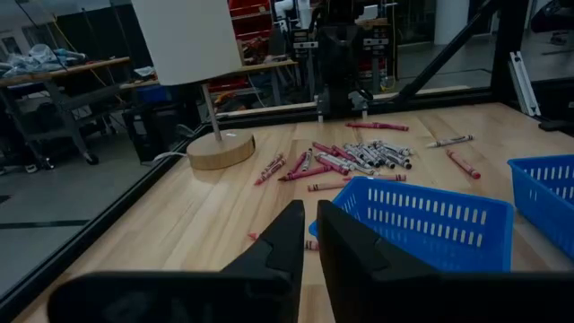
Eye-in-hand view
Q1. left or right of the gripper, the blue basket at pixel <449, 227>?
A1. right

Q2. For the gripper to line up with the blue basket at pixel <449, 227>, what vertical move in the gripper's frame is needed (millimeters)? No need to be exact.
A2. 109 millimetres down

